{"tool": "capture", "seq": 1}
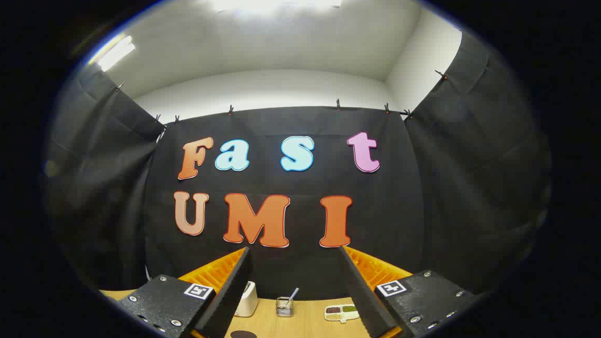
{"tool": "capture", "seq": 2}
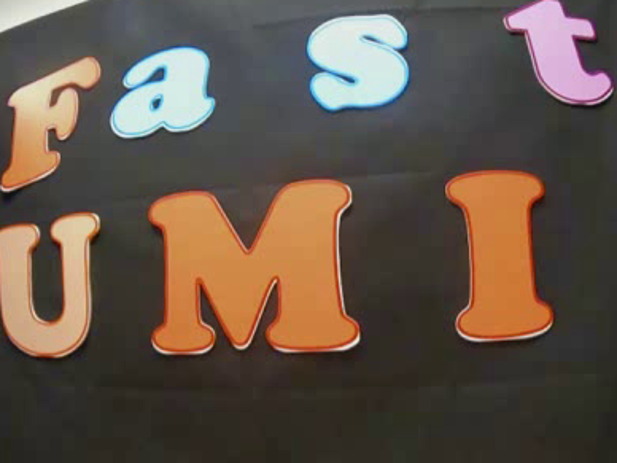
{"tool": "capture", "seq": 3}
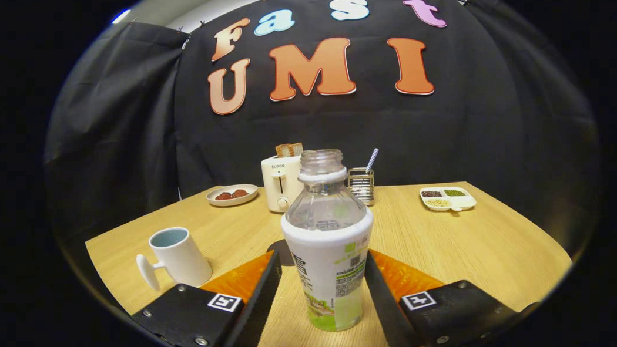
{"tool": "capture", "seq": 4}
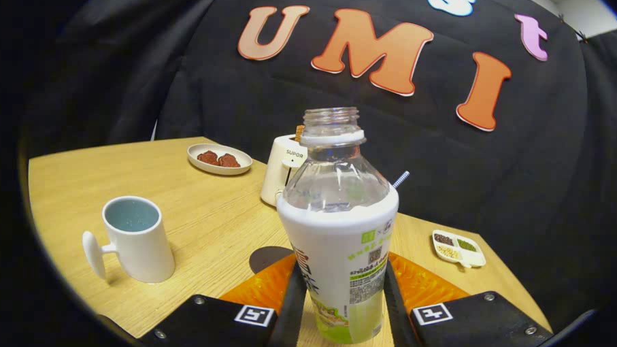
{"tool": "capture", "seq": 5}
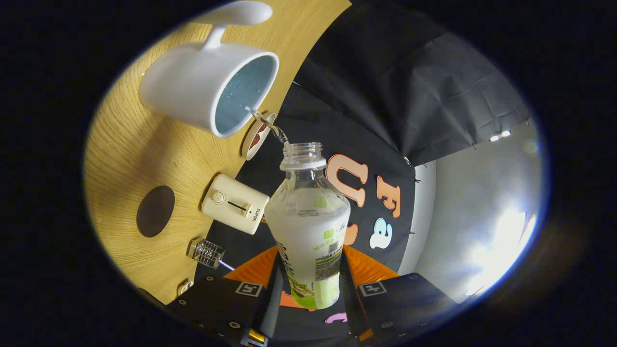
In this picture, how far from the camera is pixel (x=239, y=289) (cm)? 5.9 centimetres
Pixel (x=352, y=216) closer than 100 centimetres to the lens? yep
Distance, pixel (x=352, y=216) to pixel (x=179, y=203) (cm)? 70.1 centimetres
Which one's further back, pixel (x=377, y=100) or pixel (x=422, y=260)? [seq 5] pixel (x=422, y=260)
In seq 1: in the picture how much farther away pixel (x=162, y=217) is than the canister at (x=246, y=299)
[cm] 33.3 centimetres
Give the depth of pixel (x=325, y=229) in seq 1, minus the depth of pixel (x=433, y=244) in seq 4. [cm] 30.2 centimetres
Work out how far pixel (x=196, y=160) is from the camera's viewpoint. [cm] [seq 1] 89.6 centimetres
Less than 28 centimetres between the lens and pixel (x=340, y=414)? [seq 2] nope
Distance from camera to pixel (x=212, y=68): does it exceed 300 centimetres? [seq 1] nope
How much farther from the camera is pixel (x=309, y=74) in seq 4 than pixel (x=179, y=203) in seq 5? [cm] 40.6 centimetres
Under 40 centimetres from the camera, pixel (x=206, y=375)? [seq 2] nope
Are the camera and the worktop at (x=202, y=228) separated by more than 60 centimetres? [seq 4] nope
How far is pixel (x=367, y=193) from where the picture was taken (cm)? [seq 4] 8.6 centimetres
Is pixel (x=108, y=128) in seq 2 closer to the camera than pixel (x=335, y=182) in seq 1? nope
